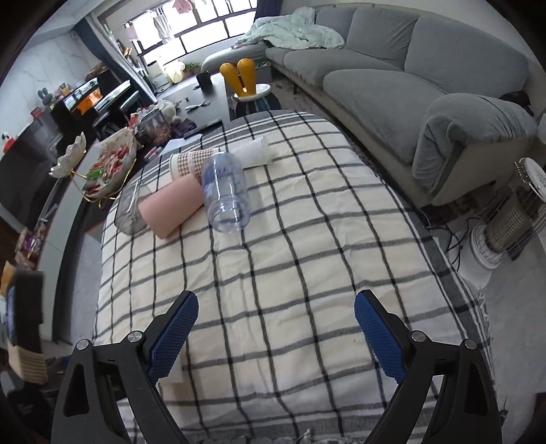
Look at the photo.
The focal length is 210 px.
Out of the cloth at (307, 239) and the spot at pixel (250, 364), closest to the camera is the spot at pixel (250, 364).
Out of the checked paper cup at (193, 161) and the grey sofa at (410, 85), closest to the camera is the checked paper cup.
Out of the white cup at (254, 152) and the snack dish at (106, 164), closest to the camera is the white cup.
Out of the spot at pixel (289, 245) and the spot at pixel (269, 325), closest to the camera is the spot at pixel (269, 325).
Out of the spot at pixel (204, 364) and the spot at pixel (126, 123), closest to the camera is the spot at pixel (204, 364).
